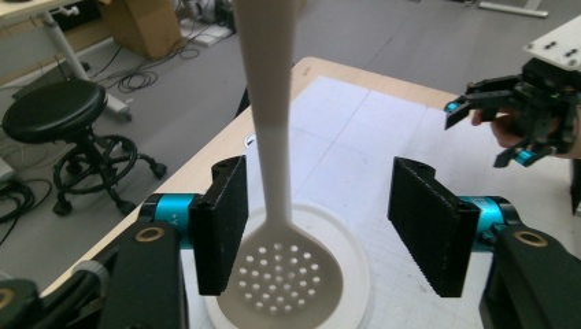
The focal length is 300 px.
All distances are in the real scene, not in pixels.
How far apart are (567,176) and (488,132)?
0.447ft

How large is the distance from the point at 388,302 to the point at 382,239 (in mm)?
85

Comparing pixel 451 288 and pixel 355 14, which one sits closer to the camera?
pixel 451 288

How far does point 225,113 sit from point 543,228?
1451 mm

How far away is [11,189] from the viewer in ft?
4.366

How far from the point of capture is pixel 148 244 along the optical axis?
0.060 m

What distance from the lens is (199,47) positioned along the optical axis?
2.123 m

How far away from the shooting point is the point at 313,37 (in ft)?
7.072

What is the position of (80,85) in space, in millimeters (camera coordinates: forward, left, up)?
(1063, 758, 284)

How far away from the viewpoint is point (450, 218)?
0.232 ft

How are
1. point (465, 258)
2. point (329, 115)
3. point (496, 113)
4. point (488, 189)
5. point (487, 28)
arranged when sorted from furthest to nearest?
point (487, 28) > point (329, 115) > point (488, 189) > point (496, 113) > point (465, 258)

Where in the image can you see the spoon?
(273, 137)

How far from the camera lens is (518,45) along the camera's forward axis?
1.998 m

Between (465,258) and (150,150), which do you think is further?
(150,150)

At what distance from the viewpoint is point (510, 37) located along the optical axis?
81.84 inches

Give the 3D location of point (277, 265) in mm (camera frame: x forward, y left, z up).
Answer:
(180, 8, -61)

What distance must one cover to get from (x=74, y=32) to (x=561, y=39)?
2622 millimetres

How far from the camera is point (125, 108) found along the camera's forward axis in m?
1.563
